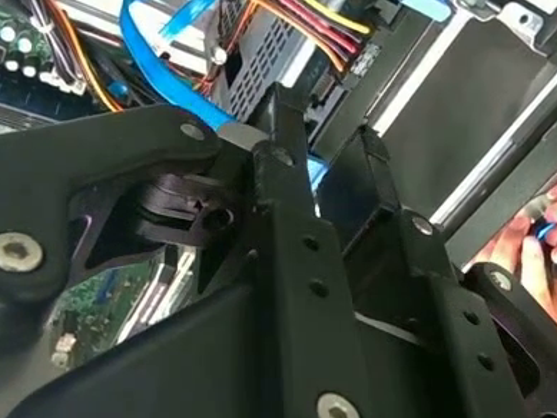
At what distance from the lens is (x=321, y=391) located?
6.9 centimetres

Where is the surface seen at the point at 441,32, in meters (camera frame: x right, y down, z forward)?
(0.056, -0.060, 0.189)

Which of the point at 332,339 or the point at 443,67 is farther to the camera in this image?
the point at 443,67

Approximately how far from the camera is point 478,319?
0.097m

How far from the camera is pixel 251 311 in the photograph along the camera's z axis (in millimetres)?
86

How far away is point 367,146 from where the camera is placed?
6.01 inches

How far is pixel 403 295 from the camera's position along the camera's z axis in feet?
0.365

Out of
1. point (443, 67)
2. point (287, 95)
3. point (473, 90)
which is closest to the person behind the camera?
point (287, 95)

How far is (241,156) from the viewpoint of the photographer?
12.4cm

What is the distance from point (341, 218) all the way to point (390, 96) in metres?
0.074

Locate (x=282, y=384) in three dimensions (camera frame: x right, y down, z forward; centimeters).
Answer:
(0.1, 2.1, 6.8)

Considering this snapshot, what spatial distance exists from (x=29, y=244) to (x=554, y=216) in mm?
466

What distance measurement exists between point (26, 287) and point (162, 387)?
2.0 centimetres

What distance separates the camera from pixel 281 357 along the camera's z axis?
0.071 meters

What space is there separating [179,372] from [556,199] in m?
0.468

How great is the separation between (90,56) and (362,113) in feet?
0.461

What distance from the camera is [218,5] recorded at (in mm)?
288

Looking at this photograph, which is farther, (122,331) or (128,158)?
(122,331)

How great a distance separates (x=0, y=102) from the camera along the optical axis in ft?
0.991

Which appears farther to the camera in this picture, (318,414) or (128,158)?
(128,158)

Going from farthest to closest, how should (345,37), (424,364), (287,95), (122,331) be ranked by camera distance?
(122,331) → (345,37) → (287,95) → (424,364)

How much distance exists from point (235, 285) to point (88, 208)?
0.090 feet

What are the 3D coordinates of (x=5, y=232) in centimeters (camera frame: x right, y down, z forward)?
(-3.5, 0.3, 7.3)
